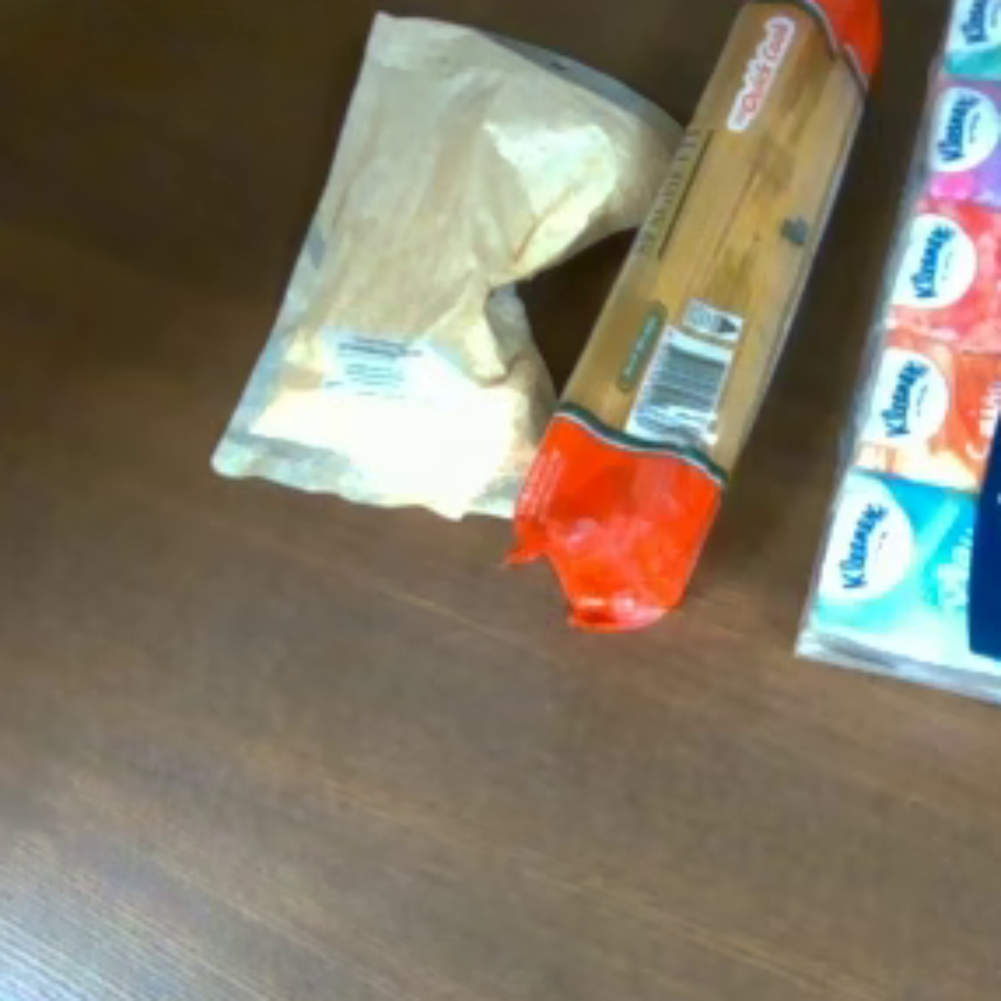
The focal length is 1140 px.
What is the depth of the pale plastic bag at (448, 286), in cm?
45.9
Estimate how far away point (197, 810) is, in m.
0.417
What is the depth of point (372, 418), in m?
0.426
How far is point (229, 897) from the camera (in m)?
0.404
